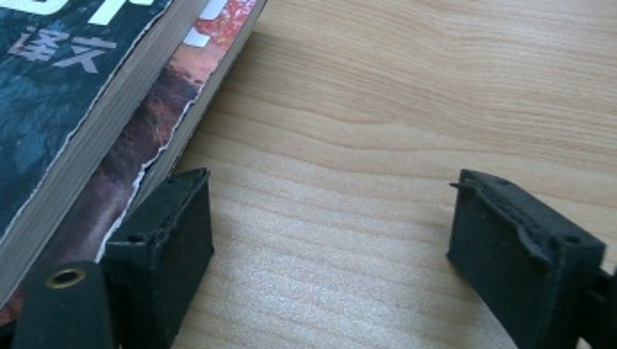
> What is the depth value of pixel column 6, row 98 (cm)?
8.9 centimetres
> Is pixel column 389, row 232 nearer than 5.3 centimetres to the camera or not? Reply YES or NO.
NO
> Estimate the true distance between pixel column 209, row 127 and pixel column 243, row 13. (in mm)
37 millimetres
